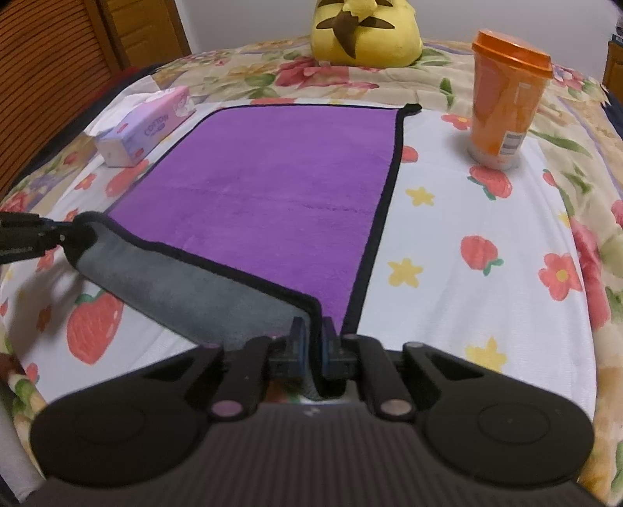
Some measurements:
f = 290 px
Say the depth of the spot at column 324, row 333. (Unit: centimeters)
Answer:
Its depth is about 11.0cm.
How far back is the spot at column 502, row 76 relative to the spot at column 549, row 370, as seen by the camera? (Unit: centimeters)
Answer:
Looks like 4.0cm.
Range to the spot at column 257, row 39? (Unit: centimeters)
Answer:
It's 134.5cm away.
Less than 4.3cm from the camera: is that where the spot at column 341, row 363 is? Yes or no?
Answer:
No
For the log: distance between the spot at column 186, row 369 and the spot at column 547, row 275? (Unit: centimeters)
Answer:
roughly 23.7cm
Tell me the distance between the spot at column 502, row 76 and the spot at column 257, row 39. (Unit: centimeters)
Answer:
Somewhere around 171.6cm.
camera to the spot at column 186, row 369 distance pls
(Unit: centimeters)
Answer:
About 7.4cm from the camera.
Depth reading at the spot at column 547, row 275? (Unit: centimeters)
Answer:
About 16.8cm from the camera.
